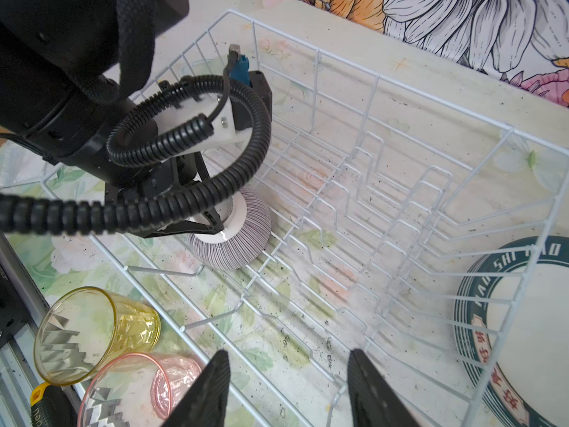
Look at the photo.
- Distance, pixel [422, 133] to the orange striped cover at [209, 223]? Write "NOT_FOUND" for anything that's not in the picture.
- NOT_FOUND
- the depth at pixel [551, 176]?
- The camera is 32.8 centimetres from pixel [551, 176].
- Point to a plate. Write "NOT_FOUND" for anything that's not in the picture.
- [562, 333]
